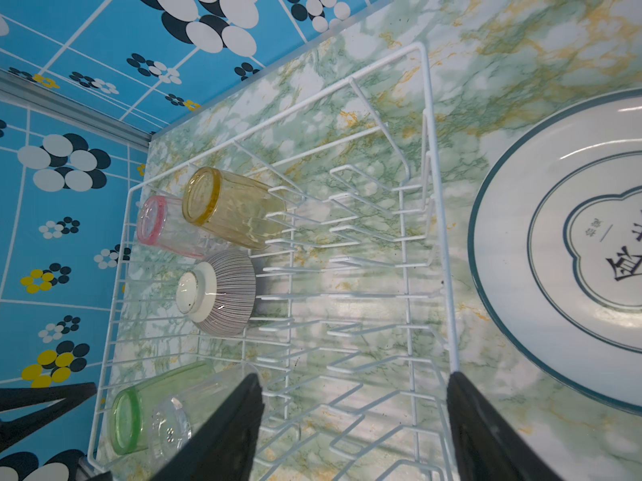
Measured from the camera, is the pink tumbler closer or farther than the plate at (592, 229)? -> farther
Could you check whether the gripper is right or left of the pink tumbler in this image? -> right
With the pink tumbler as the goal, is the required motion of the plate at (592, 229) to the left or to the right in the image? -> left
